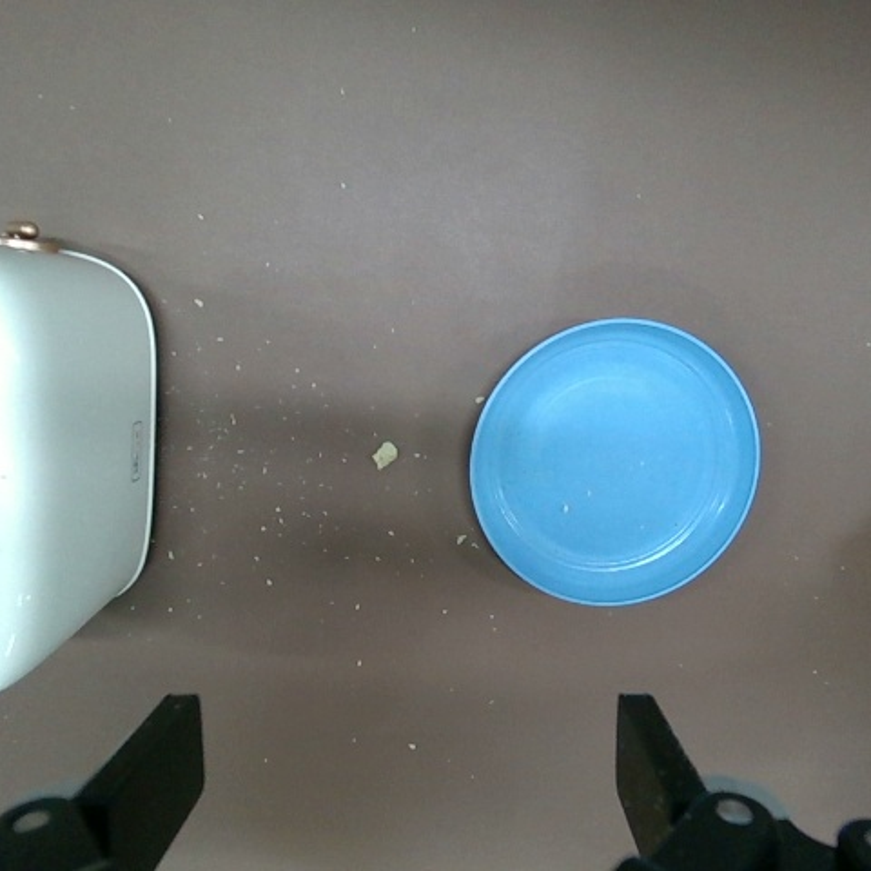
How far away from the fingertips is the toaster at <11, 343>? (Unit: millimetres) 255 millimetres
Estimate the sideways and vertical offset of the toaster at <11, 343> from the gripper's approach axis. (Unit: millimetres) 185 millimetres left and 93 millimetres up
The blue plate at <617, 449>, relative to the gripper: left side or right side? right
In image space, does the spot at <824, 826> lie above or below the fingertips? below
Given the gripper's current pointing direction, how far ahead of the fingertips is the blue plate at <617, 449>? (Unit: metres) 0.328 metres
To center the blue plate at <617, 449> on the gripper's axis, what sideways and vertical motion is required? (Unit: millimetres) 122 millimetres right and 30 millimetres up
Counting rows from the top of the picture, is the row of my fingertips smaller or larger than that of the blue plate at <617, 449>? larger
